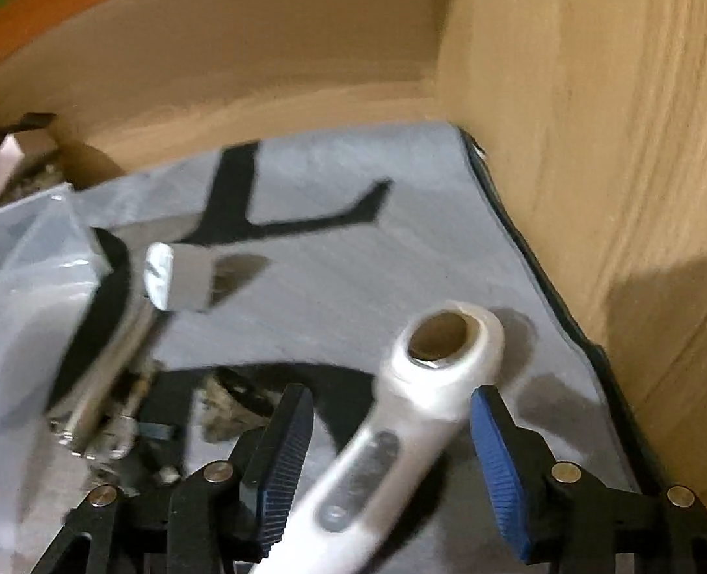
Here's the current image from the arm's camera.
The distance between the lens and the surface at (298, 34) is 33 cm.
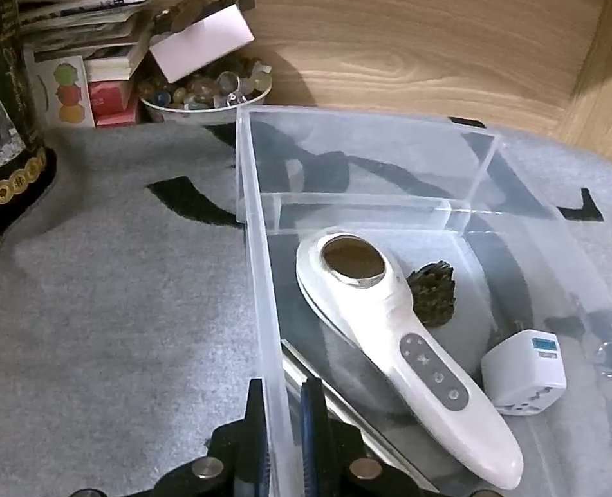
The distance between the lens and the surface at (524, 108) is 44 cm.
